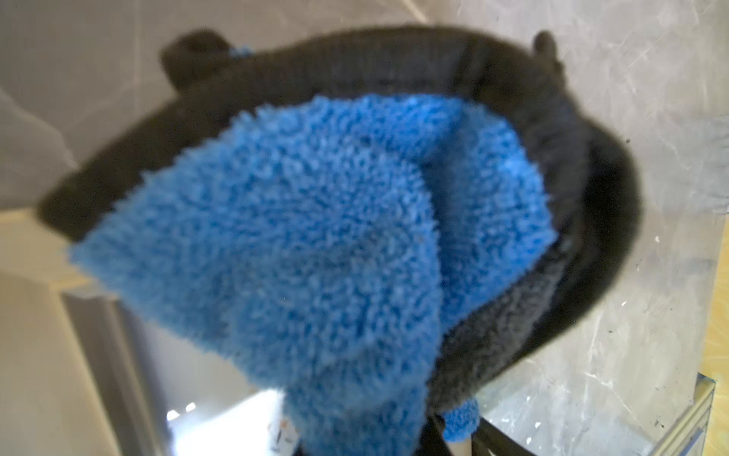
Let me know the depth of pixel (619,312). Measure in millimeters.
221 mm
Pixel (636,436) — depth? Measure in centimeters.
28 cm
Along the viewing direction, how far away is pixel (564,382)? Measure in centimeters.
20 cm
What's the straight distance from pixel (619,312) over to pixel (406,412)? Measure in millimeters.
271 mm
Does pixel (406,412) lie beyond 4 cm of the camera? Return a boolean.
true
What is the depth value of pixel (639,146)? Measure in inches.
8 in
